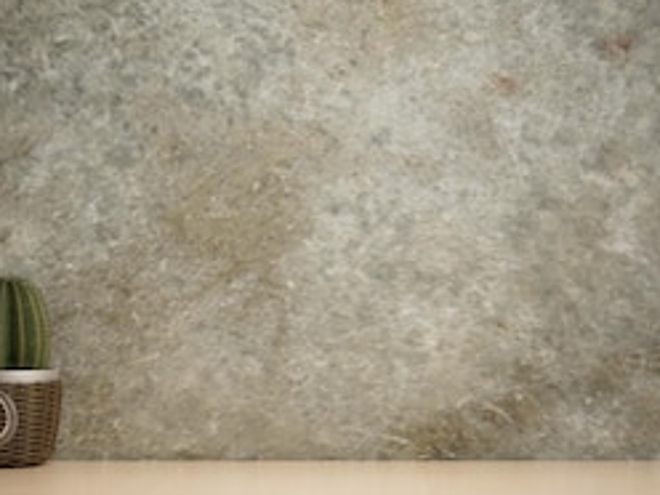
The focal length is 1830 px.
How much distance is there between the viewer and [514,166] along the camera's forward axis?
236cm

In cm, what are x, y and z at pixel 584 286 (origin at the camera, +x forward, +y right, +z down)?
(235, 33, 5)

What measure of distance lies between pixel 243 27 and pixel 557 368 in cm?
60

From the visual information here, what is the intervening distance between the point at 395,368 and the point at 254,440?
0.67 ft

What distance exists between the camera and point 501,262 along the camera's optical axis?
2.35 meters

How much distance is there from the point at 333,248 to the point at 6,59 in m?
0.49

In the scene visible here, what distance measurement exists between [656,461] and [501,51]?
22.2 inches

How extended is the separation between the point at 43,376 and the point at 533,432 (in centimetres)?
63

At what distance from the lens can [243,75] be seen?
2.37m

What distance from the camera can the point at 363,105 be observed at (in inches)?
93.1

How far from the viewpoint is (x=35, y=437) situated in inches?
87.1

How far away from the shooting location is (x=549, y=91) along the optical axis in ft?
7.72

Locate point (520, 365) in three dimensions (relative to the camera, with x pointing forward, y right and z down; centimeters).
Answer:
(235, 25, 15)

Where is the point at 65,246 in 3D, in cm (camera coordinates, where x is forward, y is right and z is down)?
(236, -34, 0)

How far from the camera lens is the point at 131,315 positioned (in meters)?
2.36

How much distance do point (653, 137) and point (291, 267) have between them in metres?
0.49

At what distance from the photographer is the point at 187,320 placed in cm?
236

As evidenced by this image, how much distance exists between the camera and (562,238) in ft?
7.72
